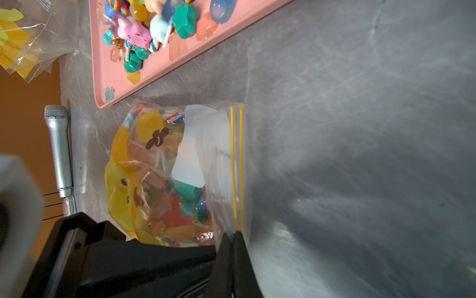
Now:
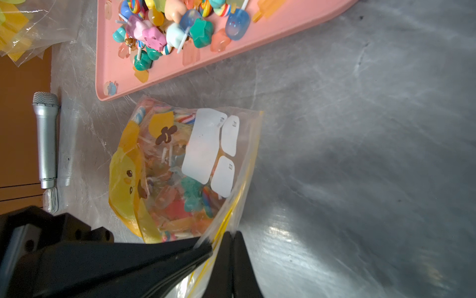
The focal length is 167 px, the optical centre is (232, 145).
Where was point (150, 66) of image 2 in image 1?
[141, 67]
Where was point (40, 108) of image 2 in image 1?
[51, 120]
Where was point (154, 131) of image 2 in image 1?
[143, 135]
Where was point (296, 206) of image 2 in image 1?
[303, 212]
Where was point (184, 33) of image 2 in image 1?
[168, 24]
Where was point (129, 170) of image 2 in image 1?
[123, 179]
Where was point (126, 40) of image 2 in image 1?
[113, 41]
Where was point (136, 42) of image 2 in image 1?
[124, 42]
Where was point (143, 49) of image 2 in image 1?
[131, 49]
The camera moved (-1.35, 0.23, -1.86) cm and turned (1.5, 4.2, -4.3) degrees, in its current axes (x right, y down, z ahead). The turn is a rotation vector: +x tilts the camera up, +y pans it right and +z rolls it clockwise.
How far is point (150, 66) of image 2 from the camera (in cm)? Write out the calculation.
Same point in image 1: (141, 67)
Lens distortion: small, but non-square pixels can throw off triangulation
Depth by eye ≈ 22.2 cm
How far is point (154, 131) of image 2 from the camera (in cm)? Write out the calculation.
Same point in image 1: (143, 135)
Lens distortion: small
Without the rotation = (143, 135) rotated by (-1.5, -4.2, 4.3) degrees = (128, 132)
Parallax in x = 128 - 154 = -26 px
Pixels from centre = 128 - 232 = -104 px
Depth = (focal length * move right - pixels from centre * move ahead) / parallax = (167 * (-1.35) - (-104) * (-1.86)) / (-26) = (-225.45 - 193.44) / (-26) = -418.89 / (-26) = 16.1 cm
